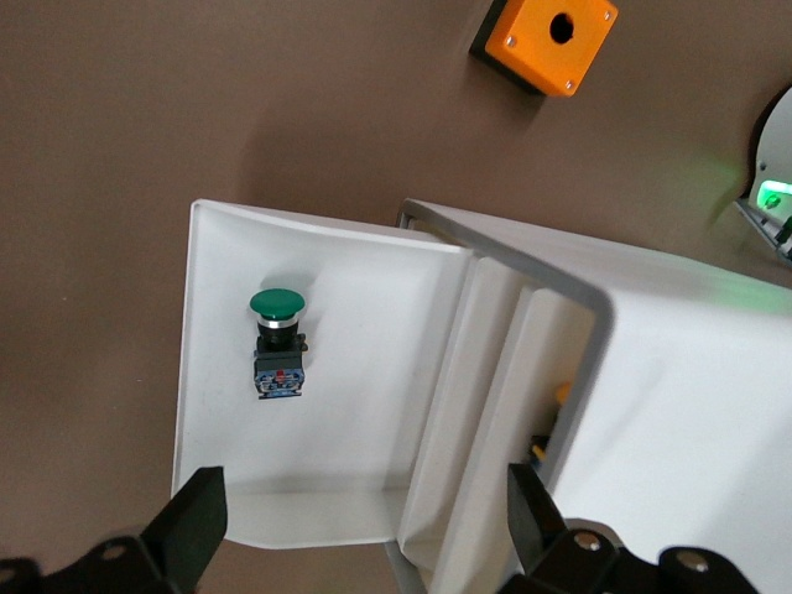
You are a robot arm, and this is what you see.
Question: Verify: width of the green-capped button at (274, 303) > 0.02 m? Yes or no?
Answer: Yes

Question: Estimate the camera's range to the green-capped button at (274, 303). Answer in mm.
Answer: Maybe 348 mm.

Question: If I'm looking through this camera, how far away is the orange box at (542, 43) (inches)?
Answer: The camera is 14.5 in from the orange box at (542, 43).

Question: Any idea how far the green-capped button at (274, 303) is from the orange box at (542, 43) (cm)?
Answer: The distance is about 28.6 cm.

